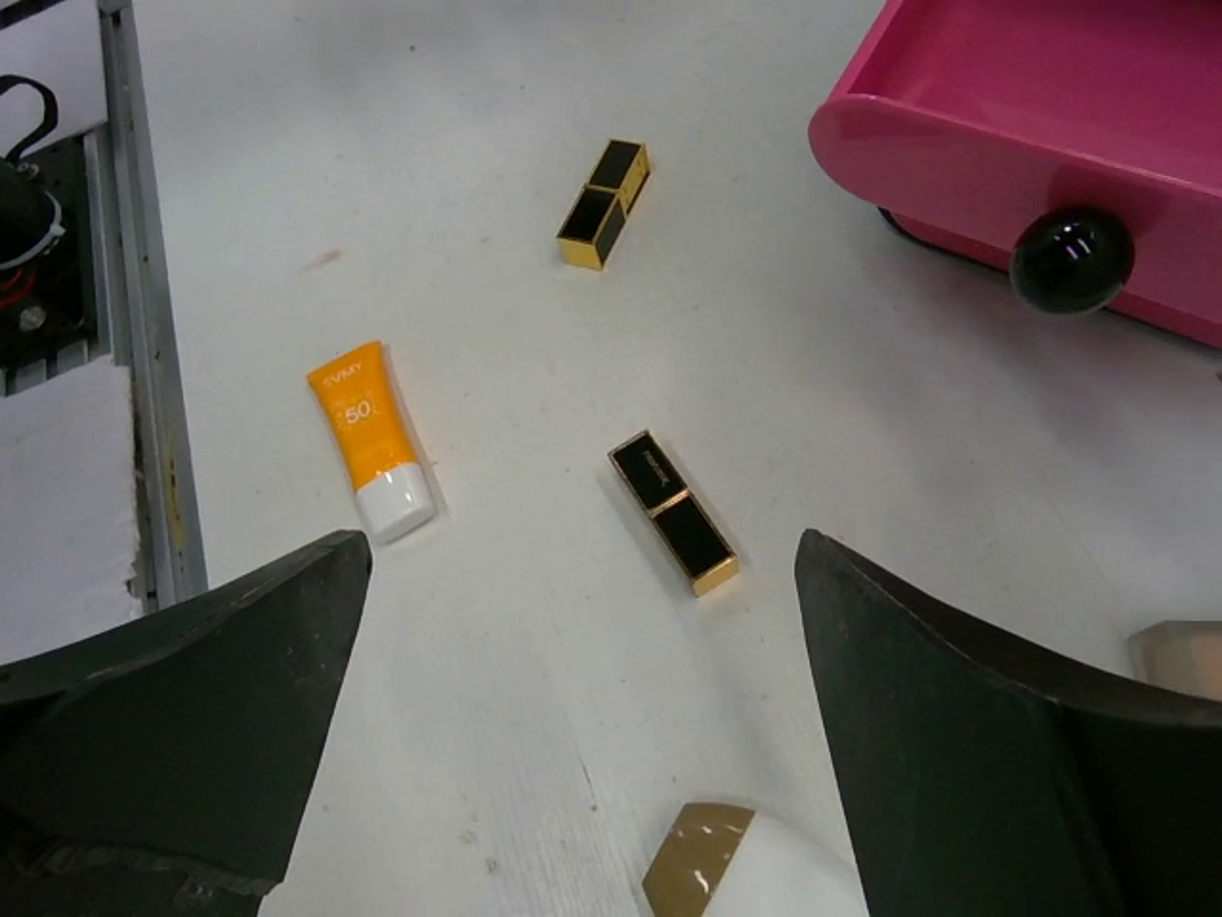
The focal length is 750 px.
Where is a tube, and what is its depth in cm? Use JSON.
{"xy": [354, 390], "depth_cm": 39.8}
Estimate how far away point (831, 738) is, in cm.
12.9
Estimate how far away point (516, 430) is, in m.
0.386
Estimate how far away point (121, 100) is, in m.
0.589
